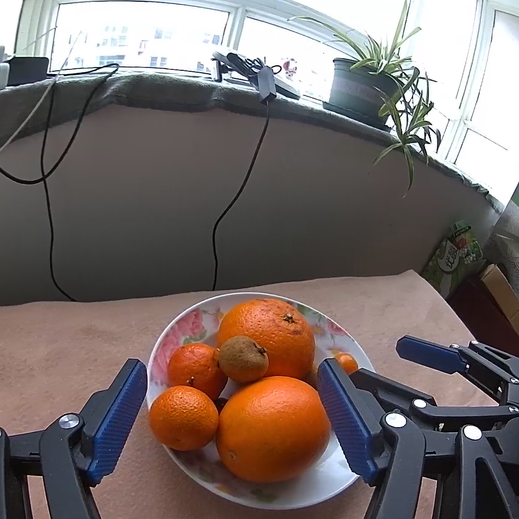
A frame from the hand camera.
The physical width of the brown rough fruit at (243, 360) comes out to 3.1 centimetres.
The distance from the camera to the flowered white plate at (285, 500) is 13.1 centimetres.
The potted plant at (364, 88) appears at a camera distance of 37.9 centimetres.
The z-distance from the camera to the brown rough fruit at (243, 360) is 15.8 centimetres.
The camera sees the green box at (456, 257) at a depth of 63.0 centimetres.
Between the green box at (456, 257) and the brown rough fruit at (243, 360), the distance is 79.4 centimetres.
